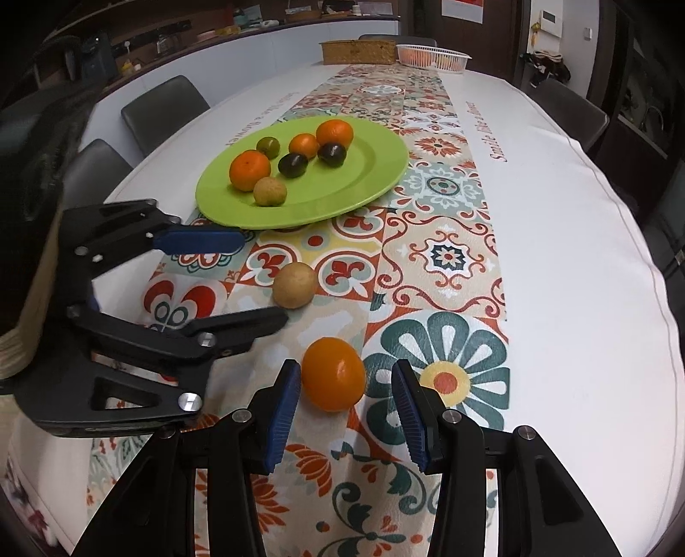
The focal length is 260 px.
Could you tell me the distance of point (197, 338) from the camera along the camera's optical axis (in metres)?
0.092

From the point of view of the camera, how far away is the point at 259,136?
0.282m

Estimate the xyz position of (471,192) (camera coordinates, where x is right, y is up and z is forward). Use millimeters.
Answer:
(121, 99, 222)

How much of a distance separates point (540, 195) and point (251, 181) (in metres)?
0.305

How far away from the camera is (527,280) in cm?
16.7

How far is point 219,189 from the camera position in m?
0.231

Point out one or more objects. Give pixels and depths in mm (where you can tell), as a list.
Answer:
- loose tan round fruit [296, 285]: 151 mm
- white tablecloth [578, 257]
- wicker box [358, 52]
- green plate [377, 172]: 218 mm
- loose orange [333, 374]: 118 mm

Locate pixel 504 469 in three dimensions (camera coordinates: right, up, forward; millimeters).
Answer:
(53, -58, 62)

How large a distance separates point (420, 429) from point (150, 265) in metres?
0.261

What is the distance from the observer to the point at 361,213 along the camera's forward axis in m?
0.210

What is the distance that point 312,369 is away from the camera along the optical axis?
4.80 inches

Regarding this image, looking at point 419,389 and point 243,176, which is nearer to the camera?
point 419,389

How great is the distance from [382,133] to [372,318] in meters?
0.218

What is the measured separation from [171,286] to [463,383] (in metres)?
0.228

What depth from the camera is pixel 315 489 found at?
111 mm

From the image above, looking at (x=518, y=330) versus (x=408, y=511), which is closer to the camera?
(x=408, y=511)

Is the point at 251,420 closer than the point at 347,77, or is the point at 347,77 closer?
the point at 251,420

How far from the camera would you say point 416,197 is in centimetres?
21.9
